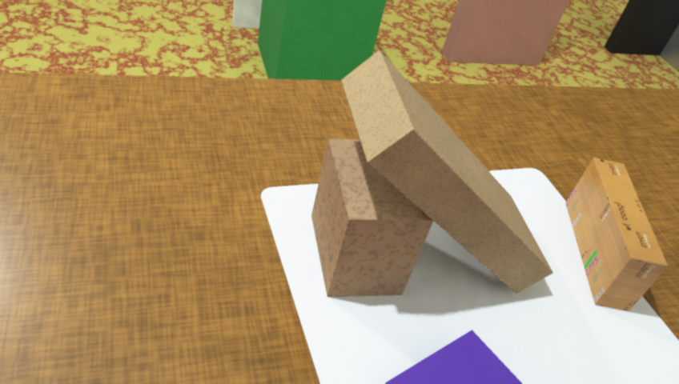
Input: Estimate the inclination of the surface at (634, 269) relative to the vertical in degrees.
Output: approximately 0°
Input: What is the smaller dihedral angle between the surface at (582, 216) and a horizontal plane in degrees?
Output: approximately 90°
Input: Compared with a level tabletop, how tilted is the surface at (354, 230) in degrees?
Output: approximately 90°
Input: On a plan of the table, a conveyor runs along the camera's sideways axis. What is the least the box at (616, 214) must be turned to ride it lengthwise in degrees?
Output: approximately 85°
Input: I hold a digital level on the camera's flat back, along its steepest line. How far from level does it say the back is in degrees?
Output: approximately 49°
